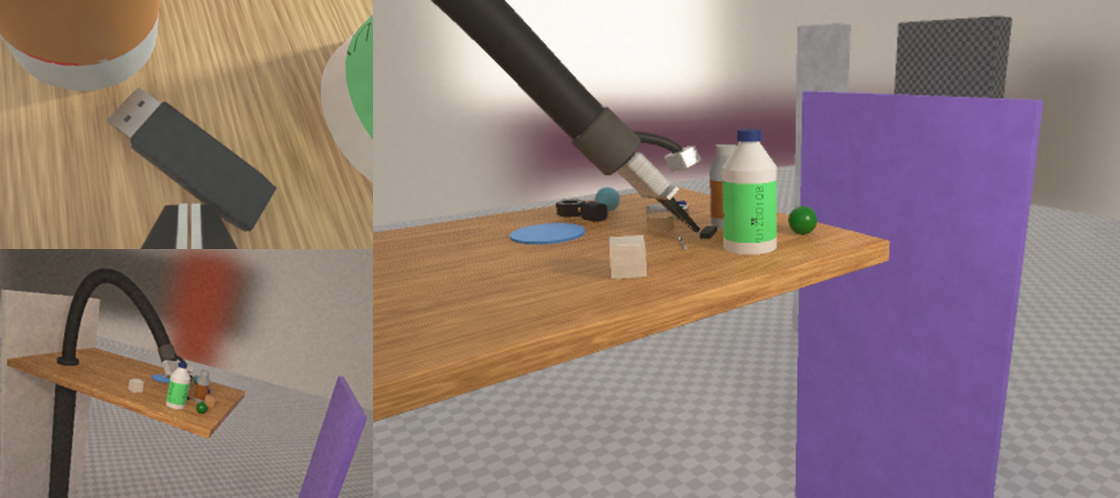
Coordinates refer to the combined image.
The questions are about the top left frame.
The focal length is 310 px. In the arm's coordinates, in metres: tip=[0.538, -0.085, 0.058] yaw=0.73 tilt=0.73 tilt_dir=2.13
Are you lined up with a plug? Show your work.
Plug: pixel (193, 158)
Going straight down, the gripper lands at: (186, 215)
Gap right in the image ≈ 0.001 m
Gap up in the image ≈ 0.015 m
Image right, in the arm's axes = (cos(yaw), sin(yaw)) = (cos(0.73), sin(0.73)) = (0.745, 0.667)
Image up, in the arm's axes = (-sin(yaw), cos(yaw)) = (-0.667, 0.745)
Move = gap right * image right + gap up * image up = 0.001 * (0.745, 0.667) + 0.015 * (-0.667, 0.745) = (-0.009, 0.012) m
Target = tip + move = (0.538, -0.085) + (-0.009, 0.012) = (0.529, -0.073) m
Distance to move = sqrt((-0.009)^2 + 0.012^2) = 0.015 m
Lined up (within 0.02 m)? 0.015 < 0.02, so yes
